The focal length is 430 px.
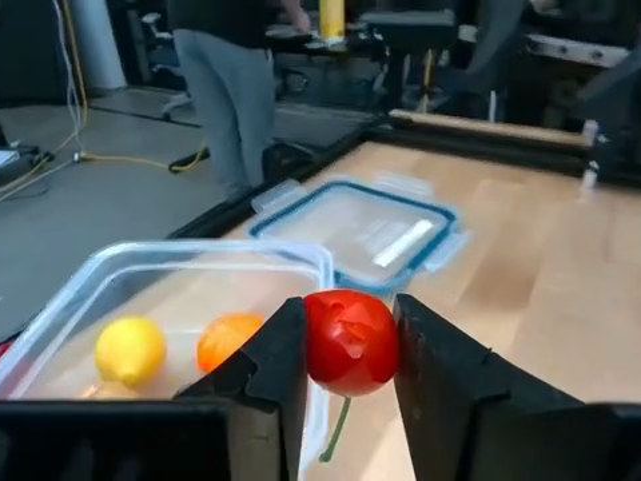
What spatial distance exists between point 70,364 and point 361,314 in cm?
23.4

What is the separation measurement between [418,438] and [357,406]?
19.5 cm

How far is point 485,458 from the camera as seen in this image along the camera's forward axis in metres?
0.058

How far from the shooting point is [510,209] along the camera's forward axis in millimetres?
481

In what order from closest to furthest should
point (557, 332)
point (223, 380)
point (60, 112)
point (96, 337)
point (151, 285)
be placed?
point (223, 380) < point (96, 337) < point (557, 332) < point (151, 285) < point (60, 112)

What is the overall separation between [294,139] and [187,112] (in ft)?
4.123

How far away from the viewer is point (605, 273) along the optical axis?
0.377 m

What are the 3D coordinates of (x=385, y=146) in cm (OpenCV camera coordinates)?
(9.7, -14.2, 65.7)

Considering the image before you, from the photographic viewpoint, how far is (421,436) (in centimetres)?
8.1

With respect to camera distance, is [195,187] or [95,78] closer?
[195,187]

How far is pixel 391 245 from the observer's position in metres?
0.410

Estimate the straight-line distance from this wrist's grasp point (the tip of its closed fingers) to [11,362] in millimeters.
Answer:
202

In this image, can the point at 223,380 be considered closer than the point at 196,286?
Yes

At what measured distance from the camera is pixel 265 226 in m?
0.450

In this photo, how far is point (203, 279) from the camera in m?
0.382

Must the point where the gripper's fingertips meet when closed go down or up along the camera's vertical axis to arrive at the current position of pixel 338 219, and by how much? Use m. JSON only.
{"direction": "up", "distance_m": 0.042}

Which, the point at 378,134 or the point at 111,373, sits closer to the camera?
the point at 111,373

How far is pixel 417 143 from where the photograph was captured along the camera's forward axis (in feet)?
2.112

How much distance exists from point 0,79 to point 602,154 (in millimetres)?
4355

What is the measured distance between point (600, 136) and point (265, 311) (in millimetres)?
520

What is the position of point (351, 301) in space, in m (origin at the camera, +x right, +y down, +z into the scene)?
(0.007, 0.014, 0.099)

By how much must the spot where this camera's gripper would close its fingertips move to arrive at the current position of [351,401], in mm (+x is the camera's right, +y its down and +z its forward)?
(12, 81, 160)

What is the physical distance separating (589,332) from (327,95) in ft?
12.110

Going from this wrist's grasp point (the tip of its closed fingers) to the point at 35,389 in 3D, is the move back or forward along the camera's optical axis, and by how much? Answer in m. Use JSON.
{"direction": "forward", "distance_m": 0.120}

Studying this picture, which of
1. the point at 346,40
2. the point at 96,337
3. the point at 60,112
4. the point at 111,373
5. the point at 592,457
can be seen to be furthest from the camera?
the point at 60,112

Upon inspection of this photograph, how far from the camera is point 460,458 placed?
0.066 meters

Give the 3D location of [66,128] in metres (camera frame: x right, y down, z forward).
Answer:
(-2.169, -0.951, 3.619)
